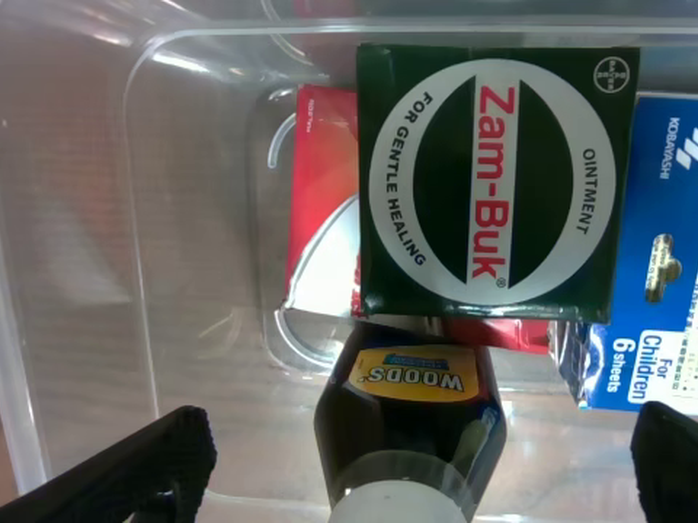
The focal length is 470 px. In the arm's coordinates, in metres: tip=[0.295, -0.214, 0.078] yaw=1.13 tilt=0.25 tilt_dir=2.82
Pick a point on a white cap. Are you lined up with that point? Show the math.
White cap: pixel (386, 501)
Spot straight below the gripper: (410, 376)
Gap right in the image ≈ -0.003 m
Gap up in the image ≈ -0.012 m
Image right, in the arm's axes = (cos(yaw), sin(yaw)) = (cos(1.13), sin(1.13)) = (0.427, 0.904)
Image up, in the arm's axes = (-sin(yaw), cos(yaw)) = (-0.904, 0.427)
Move = gap right · image right + gap up · image up = -0.003 · (0.427, 0.904) + (-0.012) · (-0.904, 0.427) = (0.010, -0.008) m
New position = tip + move = (0.295, -0.214) + (0.010, -0.008) = (0.305, -0.222) m
Distance to move = √(0.010² + (-0.008)²) = 0.013 m
Lined up (within 0.02 m)? 0.013 < 0.02, so yes
